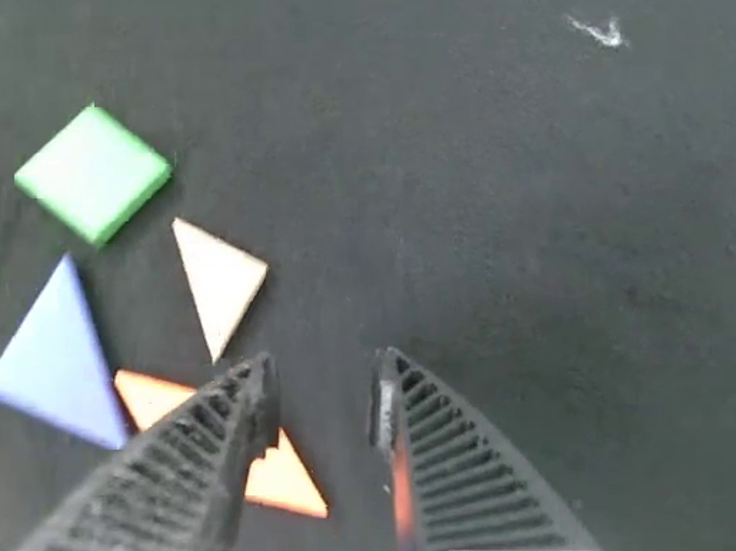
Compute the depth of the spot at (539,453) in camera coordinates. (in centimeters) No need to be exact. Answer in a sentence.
That's 21 cm.
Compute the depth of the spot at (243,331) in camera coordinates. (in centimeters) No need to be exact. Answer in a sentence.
That's 21 cm.
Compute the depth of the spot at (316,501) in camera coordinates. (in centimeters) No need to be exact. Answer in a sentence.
That's 19 cm.
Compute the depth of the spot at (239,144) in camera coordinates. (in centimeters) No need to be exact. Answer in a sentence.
That's 23 cm.
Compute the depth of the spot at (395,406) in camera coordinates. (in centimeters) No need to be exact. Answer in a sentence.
That's 12 cm.
